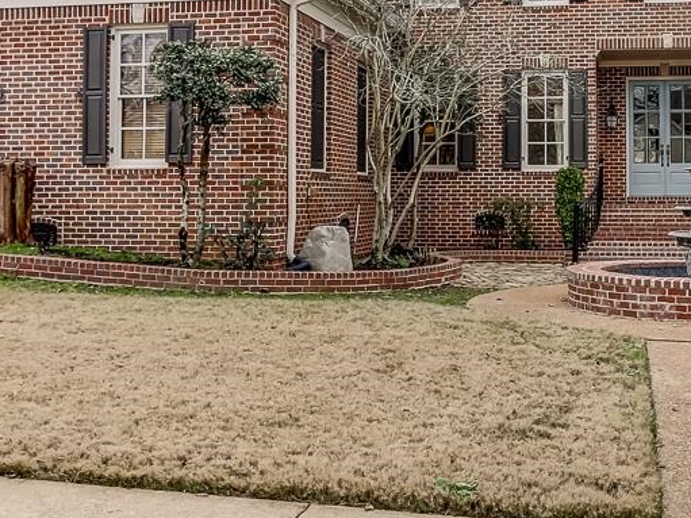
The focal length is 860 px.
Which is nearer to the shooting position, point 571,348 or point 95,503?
point 95,503

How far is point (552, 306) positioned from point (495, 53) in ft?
23.1

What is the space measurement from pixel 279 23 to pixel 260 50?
0.53m

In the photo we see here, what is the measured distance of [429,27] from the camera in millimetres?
12635

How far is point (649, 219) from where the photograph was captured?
1372cm

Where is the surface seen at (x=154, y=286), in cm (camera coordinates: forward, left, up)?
(1002, 200, -25)

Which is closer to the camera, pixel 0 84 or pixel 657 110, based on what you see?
pixel 0 84

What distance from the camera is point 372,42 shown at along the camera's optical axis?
493 inches

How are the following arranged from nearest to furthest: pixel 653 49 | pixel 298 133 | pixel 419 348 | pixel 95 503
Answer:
pixel 95 503, pixel 419 348, pixel 298 133, pixel 653 49

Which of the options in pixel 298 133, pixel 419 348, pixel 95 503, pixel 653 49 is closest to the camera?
pixel 95 503

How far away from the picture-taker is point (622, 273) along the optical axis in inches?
342

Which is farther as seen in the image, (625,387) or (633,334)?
(633,334)

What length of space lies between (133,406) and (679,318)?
5.19 metres

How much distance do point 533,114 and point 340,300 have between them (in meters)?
7.04

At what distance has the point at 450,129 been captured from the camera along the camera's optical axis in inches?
567

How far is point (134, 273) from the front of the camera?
10135 mm

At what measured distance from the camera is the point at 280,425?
471 centimetres

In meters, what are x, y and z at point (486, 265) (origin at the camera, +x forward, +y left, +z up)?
(13.20, -2.23, -0.09)

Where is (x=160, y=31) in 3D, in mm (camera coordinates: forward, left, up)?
(11636, 2343, 3017)

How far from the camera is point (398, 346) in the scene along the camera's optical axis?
659cm

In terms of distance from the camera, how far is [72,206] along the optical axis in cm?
1198

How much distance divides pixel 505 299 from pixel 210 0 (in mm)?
5424

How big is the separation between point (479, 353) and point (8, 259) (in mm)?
6406
